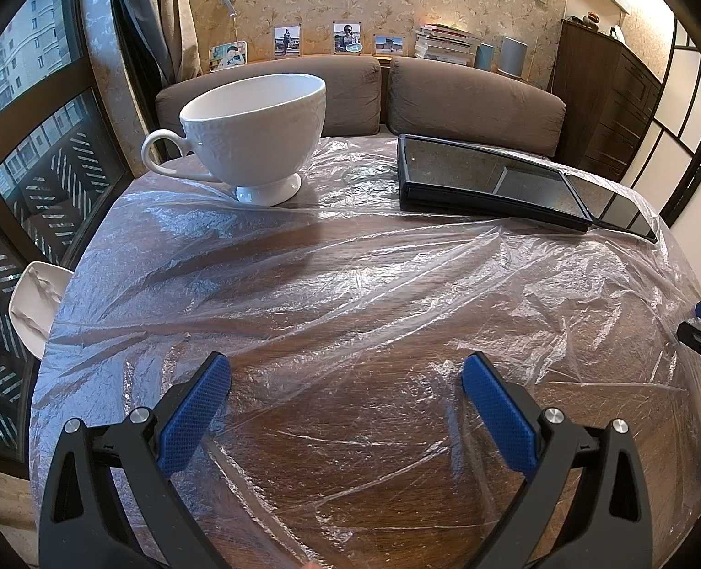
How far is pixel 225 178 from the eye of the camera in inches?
5.41

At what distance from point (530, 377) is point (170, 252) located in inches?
8.16

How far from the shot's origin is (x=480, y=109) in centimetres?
93.2

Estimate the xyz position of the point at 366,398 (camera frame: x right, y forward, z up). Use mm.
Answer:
(6, 104, -45)

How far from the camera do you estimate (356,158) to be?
0.20 meters

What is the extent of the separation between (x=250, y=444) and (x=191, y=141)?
0.14 metres

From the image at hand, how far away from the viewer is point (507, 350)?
11.5 centimetres

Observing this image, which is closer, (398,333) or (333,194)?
(398,333)

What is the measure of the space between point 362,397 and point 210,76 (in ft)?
3.99

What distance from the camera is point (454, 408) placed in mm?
101

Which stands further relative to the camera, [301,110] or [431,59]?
[431,59]

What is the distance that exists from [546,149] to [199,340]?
1601mm

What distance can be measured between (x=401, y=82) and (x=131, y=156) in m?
1.21

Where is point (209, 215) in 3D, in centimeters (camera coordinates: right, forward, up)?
(-9.1, 16.2, 4.4)

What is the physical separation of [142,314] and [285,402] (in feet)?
0.31

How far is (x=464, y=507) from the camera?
0.08 meters

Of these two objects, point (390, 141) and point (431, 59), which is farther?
point (431, 59)

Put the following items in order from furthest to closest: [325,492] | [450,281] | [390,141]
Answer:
[390,141] → [450,281] → [325,492]

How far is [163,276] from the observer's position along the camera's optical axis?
13.5 cm

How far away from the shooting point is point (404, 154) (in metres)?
0.17

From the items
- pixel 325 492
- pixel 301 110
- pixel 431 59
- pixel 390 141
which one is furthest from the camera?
pixel 431 59

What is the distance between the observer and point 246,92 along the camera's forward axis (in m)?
0.14

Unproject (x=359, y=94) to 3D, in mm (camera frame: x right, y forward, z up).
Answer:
(40, 900, 727)
